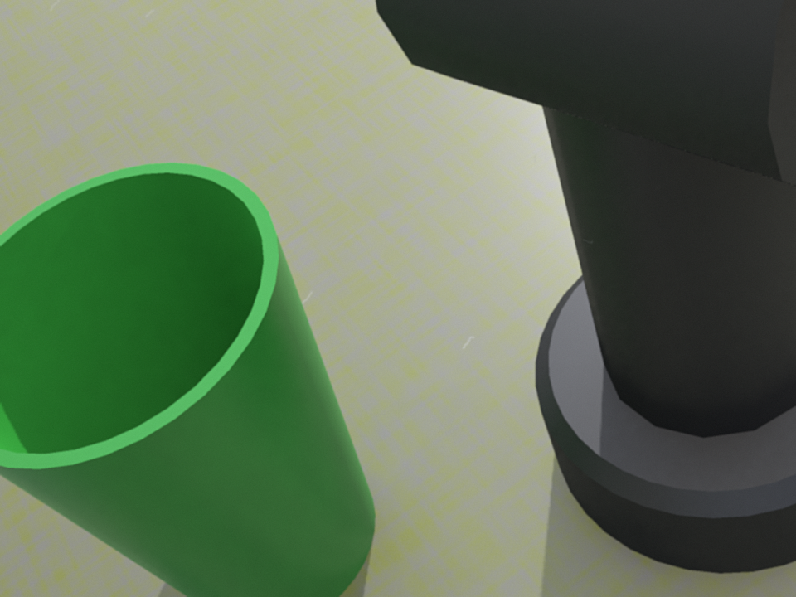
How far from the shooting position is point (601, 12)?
0.476 ft

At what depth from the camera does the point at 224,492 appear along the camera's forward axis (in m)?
0.215

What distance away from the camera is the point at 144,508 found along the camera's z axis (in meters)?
0.210

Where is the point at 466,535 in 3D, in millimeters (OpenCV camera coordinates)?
(17, 59, 275)

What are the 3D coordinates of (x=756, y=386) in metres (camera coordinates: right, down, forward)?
(0.072, 0.018, 0.221)

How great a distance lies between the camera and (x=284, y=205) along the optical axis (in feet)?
1.216

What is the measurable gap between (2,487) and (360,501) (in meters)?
0.124

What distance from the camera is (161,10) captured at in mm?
469

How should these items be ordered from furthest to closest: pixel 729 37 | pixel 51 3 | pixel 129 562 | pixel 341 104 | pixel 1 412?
pixel 51 3 > pixel 341 104 > pixel 129 562 > pixel 1 412 > pixel 729 37

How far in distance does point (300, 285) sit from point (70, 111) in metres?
0.156

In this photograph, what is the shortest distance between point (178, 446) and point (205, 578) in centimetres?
5.7

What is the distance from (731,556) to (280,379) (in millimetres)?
108

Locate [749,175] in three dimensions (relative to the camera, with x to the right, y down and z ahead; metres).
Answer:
(0.056, -0.020, 0.176)

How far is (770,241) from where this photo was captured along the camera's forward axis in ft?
0.625

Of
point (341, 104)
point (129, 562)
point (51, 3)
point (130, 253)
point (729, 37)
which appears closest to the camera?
point (729, 37)

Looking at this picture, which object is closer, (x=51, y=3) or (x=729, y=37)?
(x=729, y=37)

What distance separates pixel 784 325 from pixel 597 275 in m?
0.037

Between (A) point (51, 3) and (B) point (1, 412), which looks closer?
(B) point (1, 412)

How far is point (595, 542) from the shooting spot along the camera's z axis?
265 mm

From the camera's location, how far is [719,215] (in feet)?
0.597

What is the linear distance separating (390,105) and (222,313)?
0.482ft

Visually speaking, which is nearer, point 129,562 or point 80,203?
point 80,203

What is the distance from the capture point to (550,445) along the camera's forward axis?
285mm
